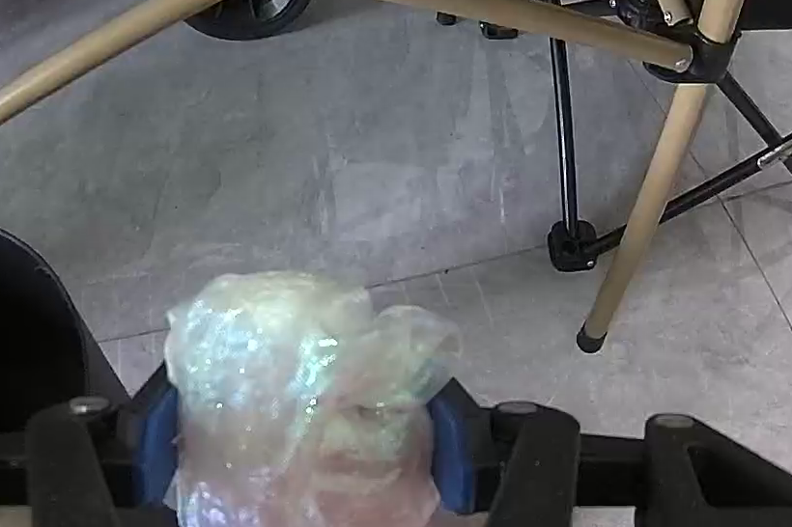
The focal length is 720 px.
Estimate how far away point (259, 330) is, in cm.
11.6
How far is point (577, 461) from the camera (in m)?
0.079
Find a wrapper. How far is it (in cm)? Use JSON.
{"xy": [303, 427], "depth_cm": 10.8}
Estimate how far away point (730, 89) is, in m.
0.448
